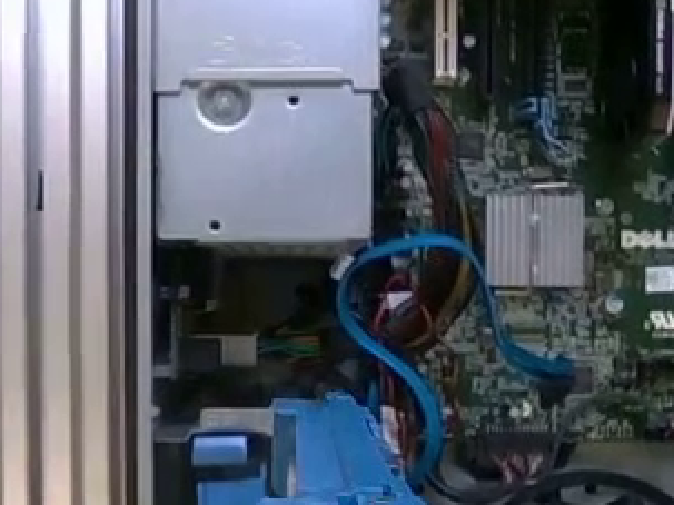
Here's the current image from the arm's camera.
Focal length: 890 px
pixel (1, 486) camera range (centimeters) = 40.8
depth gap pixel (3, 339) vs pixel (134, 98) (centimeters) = 16.1
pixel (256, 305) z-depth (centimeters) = 38.7
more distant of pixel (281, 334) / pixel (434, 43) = pixel (434, 43)
